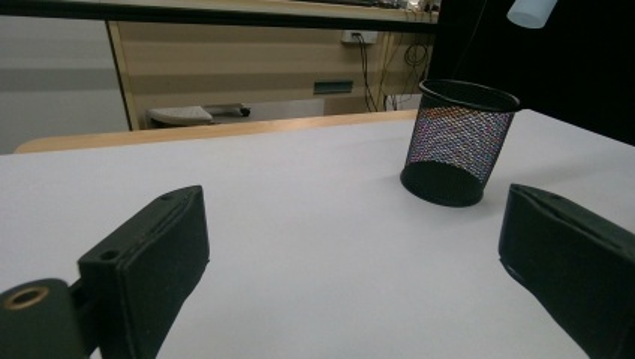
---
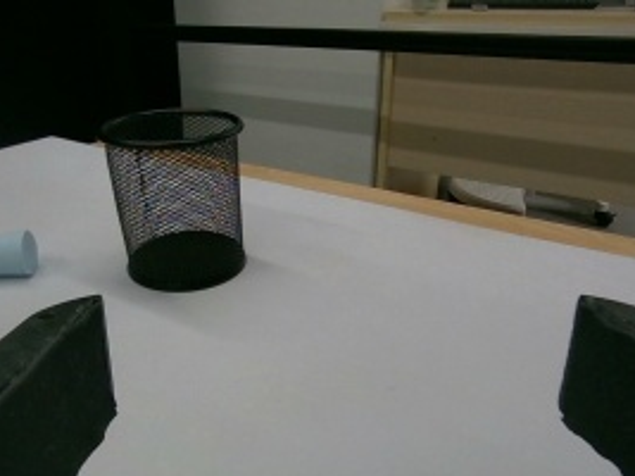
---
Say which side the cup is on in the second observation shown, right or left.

Left.

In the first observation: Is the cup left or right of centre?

Right.

